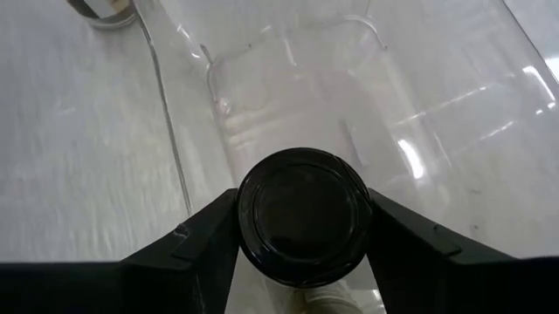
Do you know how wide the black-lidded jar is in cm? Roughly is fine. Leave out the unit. 4
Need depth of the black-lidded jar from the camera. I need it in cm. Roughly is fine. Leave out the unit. 9
